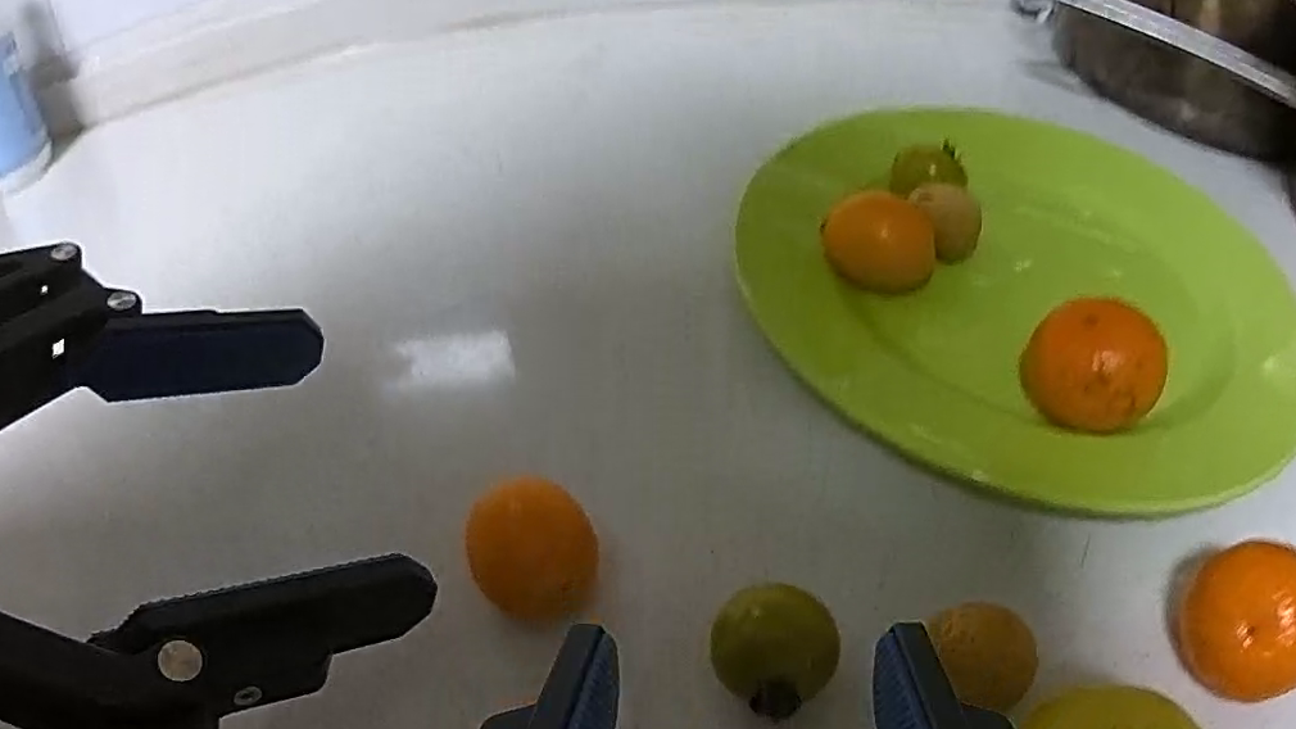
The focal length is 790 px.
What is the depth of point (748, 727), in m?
0.171
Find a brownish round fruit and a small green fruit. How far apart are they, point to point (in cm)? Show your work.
Brownish round fruit: at (986, 653), depth ≈ 16.2 cm
Small green fruit: at (774, 650), depth ≈ 16.1 cm
Offset across the image ≈ 4.6 cm
Depth offset = 16.2 − 16.1 = 0.1 cm
Total distance = √(offset across the image² + depth offset²) = √(4.6² + 0.1²) = 4.6 cm
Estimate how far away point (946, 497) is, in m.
0.215
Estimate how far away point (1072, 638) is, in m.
0.186
